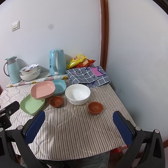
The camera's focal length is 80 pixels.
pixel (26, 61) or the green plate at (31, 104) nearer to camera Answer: green plate at (31, 104)
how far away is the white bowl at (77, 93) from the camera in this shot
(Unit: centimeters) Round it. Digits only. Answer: 42
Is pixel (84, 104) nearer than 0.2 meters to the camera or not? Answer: no
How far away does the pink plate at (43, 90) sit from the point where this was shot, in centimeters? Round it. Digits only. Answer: 42
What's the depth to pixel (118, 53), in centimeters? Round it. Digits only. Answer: 55
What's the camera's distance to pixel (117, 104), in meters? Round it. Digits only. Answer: 0.39
